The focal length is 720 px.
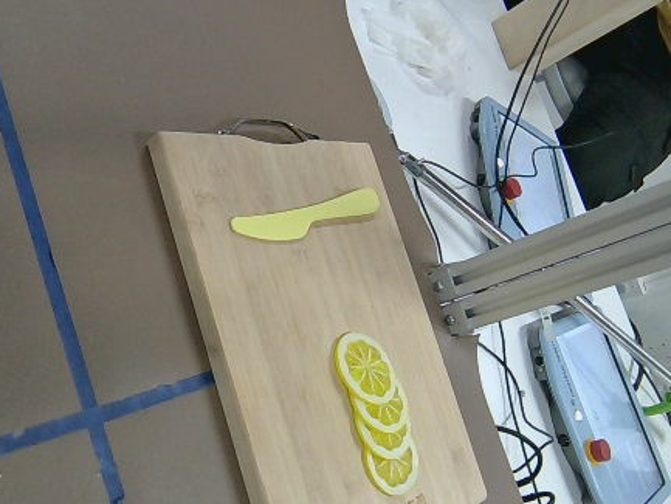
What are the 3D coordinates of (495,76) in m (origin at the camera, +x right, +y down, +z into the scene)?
(0.259, -0.285, 1.217)

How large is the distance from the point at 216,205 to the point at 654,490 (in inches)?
33.94

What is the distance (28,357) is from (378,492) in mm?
269

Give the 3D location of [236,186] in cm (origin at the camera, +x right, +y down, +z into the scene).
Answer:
(-7.2, -4.7, 52.0)

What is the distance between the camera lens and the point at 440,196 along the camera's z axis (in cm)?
92.1

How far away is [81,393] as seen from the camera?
395 mm

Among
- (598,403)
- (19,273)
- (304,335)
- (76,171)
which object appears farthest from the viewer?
(598,403)

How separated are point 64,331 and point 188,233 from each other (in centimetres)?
11.0

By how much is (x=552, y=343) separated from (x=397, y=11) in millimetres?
509

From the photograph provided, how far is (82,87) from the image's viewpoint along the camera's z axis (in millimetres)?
473

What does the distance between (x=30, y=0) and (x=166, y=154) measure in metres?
0.13

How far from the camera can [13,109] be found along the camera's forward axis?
429mm

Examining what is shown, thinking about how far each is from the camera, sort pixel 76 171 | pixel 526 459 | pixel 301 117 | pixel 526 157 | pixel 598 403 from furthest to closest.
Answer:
pixel 526 157, pixel 598 403, pixel 526 459, pixel 301 117, pixel 76 171

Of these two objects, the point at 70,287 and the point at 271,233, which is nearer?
the point at 70,287

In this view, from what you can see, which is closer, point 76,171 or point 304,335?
point 76,171

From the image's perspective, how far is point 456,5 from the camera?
3.963 feet

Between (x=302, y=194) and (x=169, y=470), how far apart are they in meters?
0.24

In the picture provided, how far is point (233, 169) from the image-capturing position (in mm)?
523

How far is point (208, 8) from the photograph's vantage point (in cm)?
59.5

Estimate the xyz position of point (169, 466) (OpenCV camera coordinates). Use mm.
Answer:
(-100, 129, 420)

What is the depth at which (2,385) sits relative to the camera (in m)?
0.36

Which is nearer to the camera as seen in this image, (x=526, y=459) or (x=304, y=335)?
(x=304, y=335)

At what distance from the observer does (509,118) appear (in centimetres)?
111.8
